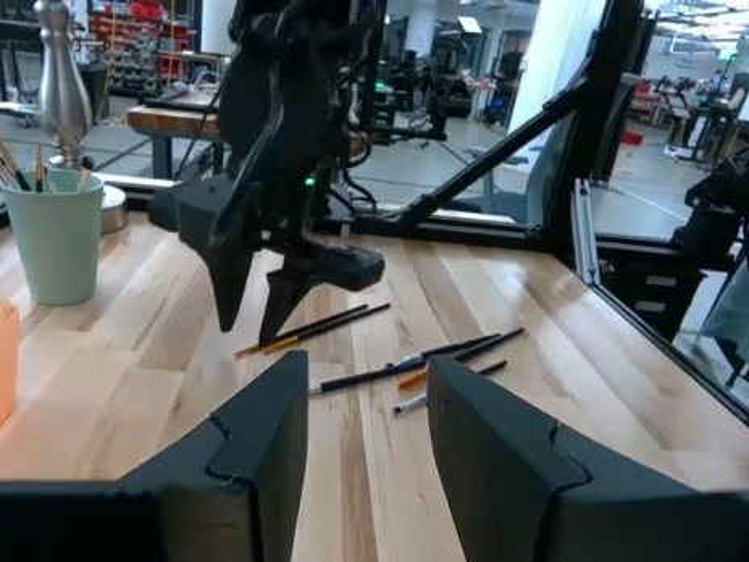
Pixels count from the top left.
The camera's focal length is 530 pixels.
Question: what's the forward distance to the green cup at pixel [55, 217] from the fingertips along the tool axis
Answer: 33.4 cm

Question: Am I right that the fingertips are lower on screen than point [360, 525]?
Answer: no

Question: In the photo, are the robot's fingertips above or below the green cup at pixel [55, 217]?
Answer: below

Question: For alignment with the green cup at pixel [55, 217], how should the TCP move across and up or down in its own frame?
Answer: left: 23.7 cm; down: 3.0 cm

